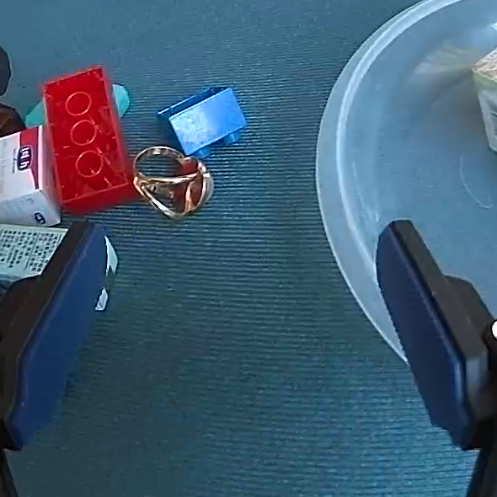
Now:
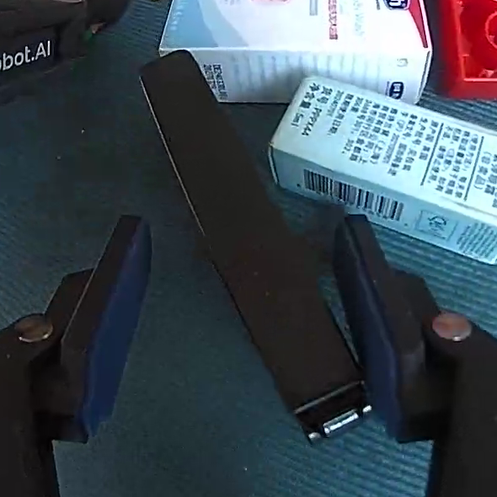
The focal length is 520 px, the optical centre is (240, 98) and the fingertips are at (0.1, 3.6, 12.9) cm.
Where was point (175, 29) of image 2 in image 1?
out of view
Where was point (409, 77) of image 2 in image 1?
[42, 208]
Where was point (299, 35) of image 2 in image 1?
out of view
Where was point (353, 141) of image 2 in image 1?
out of view
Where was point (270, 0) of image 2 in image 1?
out of view
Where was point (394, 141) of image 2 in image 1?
[12, 249]
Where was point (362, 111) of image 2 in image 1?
out of view
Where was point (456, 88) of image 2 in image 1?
[62, 208]
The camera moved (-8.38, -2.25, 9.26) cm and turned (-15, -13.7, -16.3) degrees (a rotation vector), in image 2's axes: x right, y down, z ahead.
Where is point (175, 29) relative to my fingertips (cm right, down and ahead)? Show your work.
In image 1: out of view, so can't triangulate
Estimated depth ≈ 14.3 cm
Right of the camera = (x - centre x) · depth / focal length = (175 - 240) · 14.3 / 520 = -1.8 cm
Down from the camera = (y - centre y) · depth / focal length = (29 - 98) · 14.3 / 520 = -1.9 cm
From the fingertips = (right, down, depth) - fingertips = (-1.8, -1.9, 14.3) - (0.1, 3.6, 12.9) = (-1.9, -5.5, 1.4) cm
If I closed now, would that point be between the fingertips? no
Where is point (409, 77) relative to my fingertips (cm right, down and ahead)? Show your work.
In image 1: (42, 208)
Lens distortion: too large to triangulate
Estimated depth ≈ 13.7 cm
Right of the camera ≈ 4.6 cm
Down from the camera ≈ -0.6 cm
From the fingertips = (right, down, depth) - fingertips = (4.6, -0.6, 13.7) - (0.1, 3.6, 12.9) = (4.5, -4.2, 0.8) cm
If I closed now, would that point be between the fingertips? no
